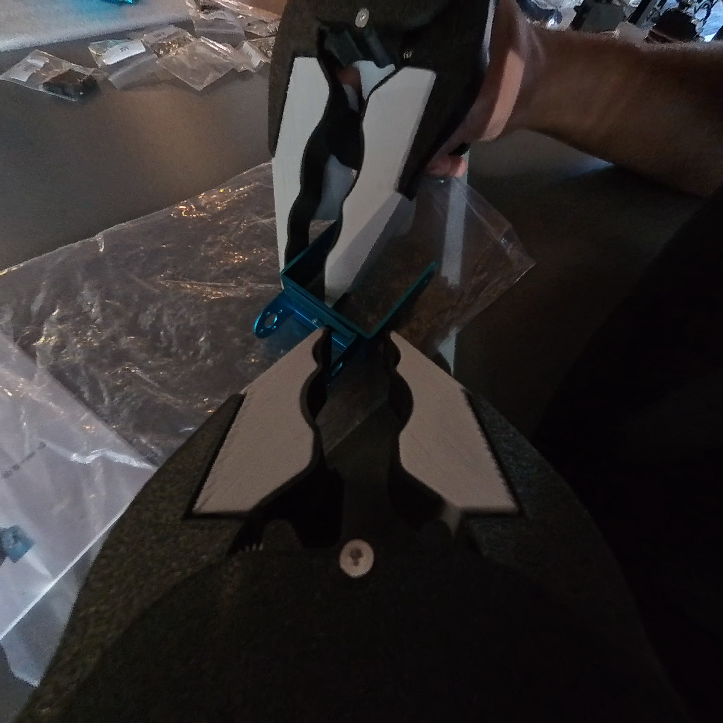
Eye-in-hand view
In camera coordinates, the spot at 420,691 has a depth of 1.5 inches.
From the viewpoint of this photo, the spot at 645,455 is 4.5 inches away.
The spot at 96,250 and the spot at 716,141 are 16.1 inches apart.
